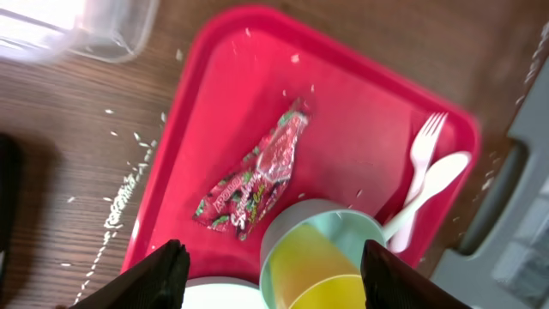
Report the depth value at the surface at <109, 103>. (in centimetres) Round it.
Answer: It's roughly 20 centimetres from the lens.
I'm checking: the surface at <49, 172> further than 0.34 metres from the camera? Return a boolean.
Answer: False
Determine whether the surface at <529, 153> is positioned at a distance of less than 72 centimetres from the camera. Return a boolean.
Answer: True
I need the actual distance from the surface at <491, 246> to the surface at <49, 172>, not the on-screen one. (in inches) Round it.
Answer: approx 18 inches
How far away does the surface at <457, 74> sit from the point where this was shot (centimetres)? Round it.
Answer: 27 centimetres or so.
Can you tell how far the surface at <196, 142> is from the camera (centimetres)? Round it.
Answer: 23 centimetres.
